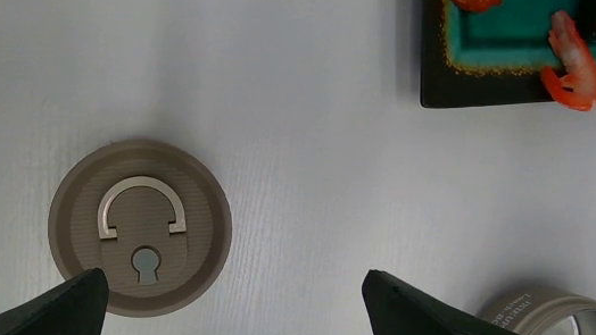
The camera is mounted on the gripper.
- Sliding the grey-brown lid straight sideways in the image until it meets the orange shrimp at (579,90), which direction would it travel: right or left?
- Right.
- If the image centre were the origin and the x-axis pointed right, would the orange shrimp's x value be negative or positive?
- Positive.
- In an image editor, if I drag the grey-brown lid horizontally until it overlaps the gripper, which direction, left or right, do I drag?
- Right.
- If the image is covered over from the top downward, is the orange shrimp hidden before the grey-brown lid?
- Yes.
